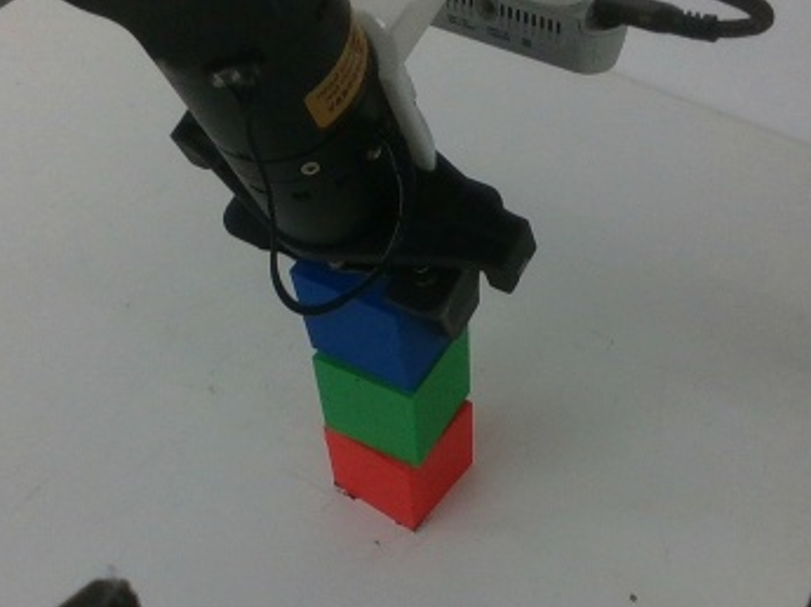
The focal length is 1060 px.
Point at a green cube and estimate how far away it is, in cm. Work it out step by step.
Pixel: (393, 417)
Opposite edges: (326, 415), (466, 395)
Apparent size = √((466 − 326)² + (415 − 395)²) = 141 px
Physical size ≈ 6.4 cm
Depth = focal length × physical size / apparent size = 1060 × 6.4 / 141 = 48.1 cm
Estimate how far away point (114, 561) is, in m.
0.52
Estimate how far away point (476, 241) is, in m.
0.34
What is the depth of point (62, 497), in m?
0.54
